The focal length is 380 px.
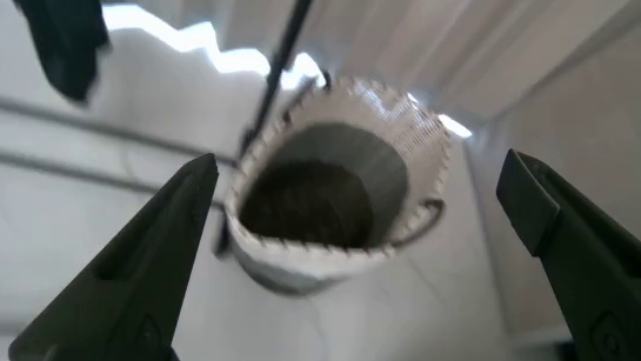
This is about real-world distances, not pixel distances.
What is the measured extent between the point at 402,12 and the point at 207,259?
33.89 inches

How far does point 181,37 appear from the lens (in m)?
1.190

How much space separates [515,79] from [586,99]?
223mm

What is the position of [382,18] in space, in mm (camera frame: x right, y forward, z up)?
(183, 1087, 474)

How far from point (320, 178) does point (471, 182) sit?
653 mm

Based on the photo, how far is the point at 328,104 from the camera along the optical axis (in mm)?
803

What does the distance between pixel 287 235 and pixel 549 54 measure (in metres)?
0.997

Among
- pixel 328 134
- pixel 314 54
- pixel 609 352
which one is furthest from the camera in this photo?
pixel 314 54

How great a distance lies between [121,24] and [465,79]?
1.106 meters

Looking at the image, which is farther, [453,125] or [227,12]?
[453,125]

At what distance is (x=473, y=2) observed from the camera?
102.0 cm

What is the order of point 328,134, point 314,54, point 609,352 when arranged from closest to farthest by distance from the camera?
1. point 609,352
2. point 328,134
3. point 314,54

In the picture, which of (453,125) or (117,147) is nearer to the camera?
(117,147)

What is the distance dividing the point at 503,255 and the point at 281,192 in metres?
0.769

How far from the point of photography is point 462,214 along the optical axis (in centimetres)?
131.1

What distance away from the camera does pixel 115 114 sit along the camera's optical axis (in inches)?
40.46

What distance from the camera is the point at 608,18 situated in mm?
1036

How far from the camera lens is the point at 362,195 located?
1.047m

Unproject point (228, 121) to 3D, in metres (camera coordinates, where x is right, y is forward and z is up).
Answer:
(-0.275, 1.151, 0.178)

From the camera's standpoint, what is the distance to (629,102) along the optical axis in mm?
1021

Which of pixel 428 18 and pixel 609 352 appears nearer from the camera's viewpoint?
pixel 609 352

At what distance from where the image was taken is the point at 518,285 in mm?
1172

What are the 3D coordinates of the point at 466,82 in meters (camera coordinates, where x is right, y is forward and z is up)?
(0.505, 1.282, 0.337)
